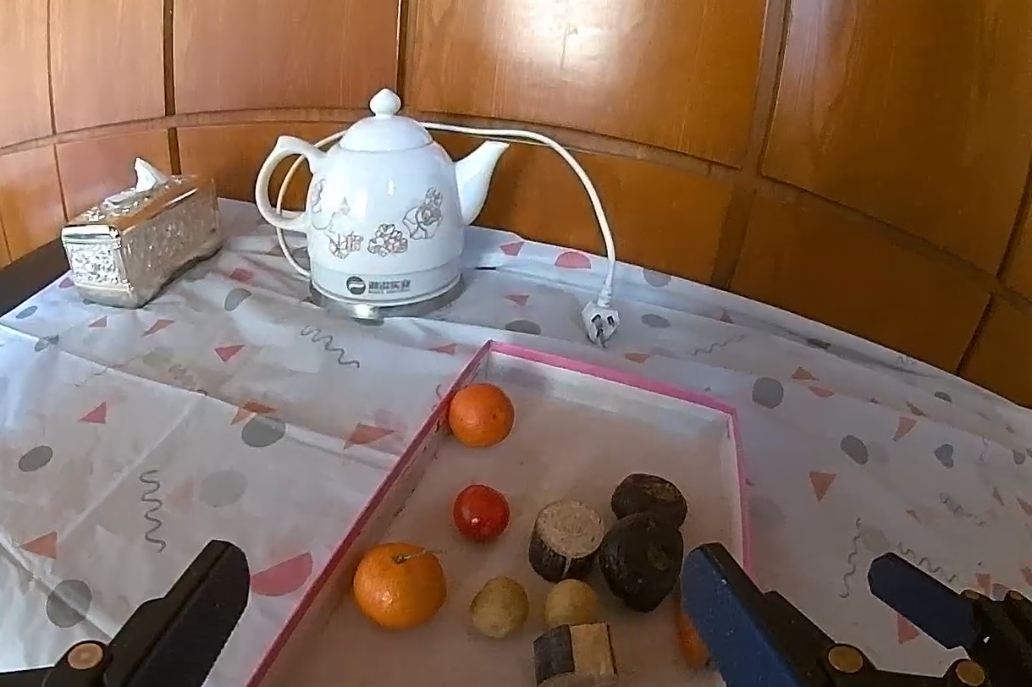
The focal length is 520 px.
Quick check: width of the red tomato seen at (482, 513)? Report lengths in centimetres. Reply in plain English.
I'd estimate 2.9 centimeters.
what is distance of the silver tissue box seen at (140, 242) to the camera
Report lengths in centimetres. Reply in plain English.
The silver tissue box seen at (140, 242) sits about 44.4 centimeters away.
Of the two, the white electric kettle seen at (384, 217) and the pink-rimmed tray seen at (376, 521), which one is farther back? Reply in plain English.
The farther one is the white electric kettle.
